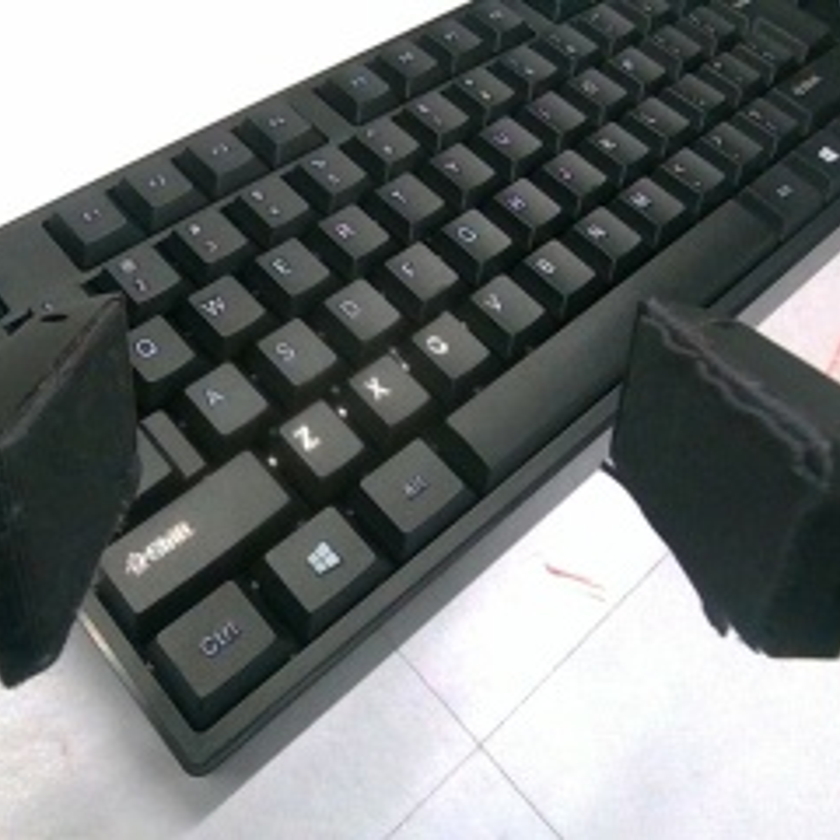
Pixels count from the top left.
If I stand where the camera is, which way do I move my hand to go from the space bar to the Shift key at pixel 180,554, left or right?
left
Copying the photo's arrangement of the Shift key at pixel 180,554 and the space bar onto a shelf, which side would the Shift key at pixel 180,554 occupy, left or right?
left
